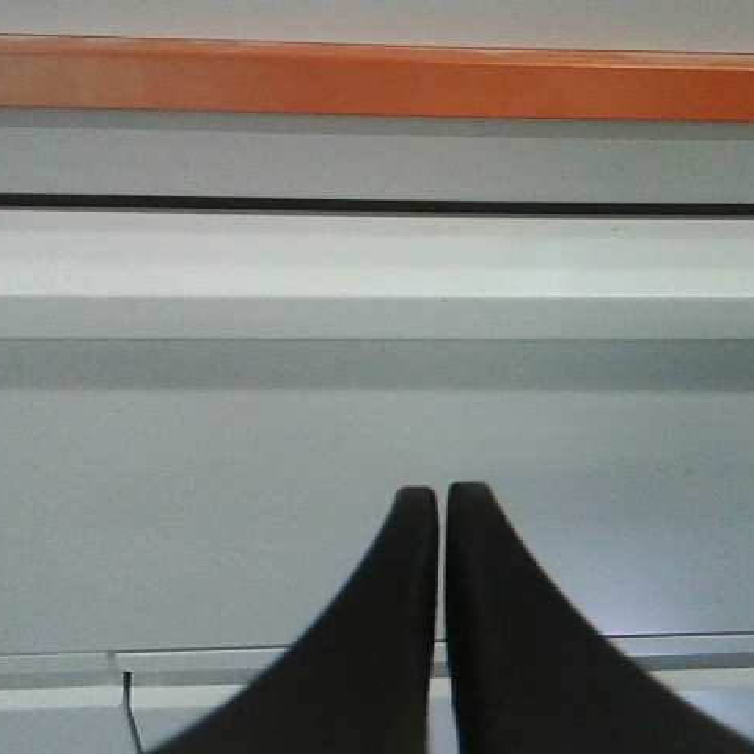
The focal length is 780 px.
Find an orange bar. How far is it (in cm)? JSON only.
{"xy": [5, 71], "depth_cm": 27.8}
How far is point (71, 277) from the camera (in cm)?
28.5
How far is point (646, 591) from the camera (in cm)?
40.1
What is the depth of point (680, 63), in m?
0.300
